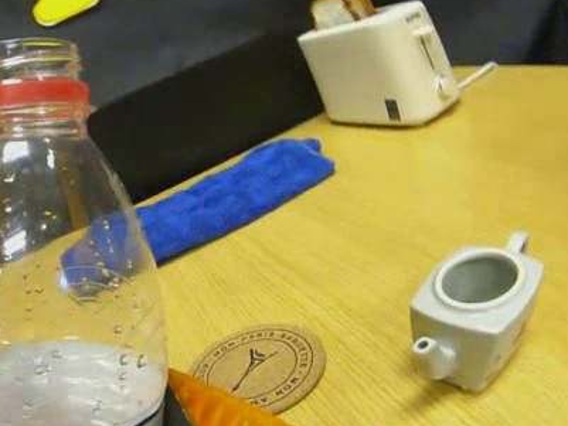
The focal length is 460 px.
farther item, the surface at (428, 30) vs the surface at (51, 380) - the surface at (428, 30)
viewer distance to the surface at (217, 94) - 0.669 metres
the surface at (40, 104)/the surface at (395, 327) farther from lens - the surface at (395, 327)
viewer distance to the surface at (434, 60) - 0.558 metres
d(the surface at (434, 60), the surface at (51, 380)) - 0.602 metres
